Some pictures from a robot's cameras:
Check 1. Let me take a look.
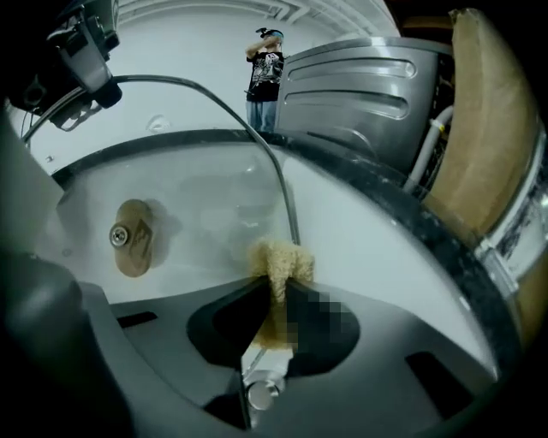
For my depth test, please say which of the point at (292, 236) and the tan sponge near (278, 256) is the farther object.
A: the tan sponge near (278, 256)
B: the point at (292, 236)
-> B
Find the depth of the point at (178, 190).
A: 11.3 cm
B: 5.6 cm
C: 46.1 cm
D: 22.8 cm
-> A
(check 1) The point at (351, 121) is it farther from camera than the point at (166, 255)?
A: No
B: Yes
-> B
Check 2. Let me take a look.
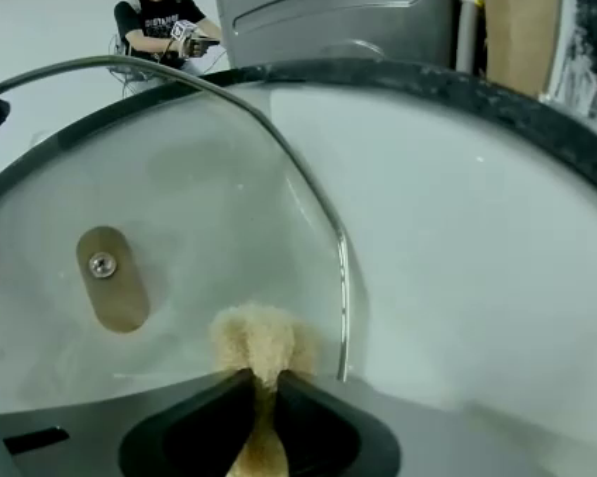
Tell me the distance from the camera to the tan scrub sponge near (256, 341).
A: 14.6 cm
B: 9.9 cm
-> B
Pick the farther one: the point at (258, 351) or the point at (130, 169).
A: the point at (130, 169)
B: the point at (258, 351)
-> A
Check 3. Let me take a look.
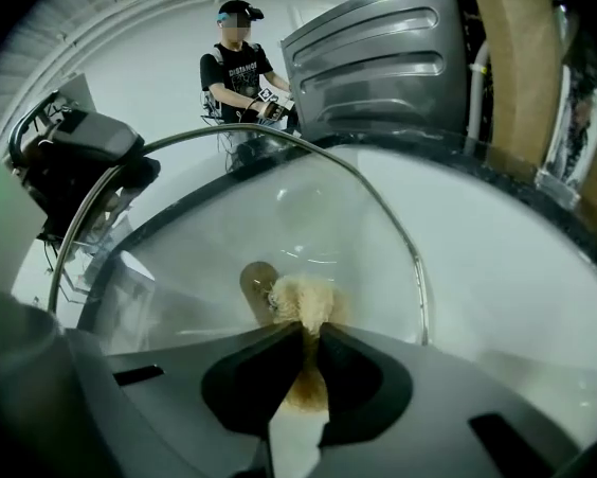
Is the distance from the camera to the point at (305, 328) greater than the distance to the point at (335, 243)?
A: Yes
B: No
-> B
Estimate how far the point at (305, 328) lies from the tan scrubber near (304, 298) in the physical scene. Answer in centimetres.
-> 2.0 cm.
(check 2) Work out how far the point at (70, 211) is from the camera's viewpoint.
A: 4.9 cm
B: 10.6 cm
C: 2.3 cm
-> B
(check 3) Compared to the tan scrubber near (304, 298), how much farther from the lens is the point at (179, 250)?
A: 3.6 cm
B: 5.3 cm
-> A
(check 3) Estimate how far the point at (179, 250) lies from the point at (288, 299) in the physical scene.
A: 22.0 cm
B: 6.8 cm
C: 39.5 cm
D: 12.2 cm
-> D
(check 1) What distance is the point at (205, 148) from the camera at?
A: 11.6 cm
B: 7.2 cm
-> A
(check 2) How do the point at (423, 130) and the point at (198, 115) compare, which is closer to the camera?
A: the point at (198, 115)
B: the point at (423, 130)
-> B
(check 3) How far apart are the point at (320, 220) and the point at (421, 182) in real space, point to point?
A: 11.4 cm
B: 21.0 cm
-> A
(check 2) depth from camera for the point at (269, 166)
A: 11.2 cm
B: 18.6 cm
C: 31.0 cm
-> B
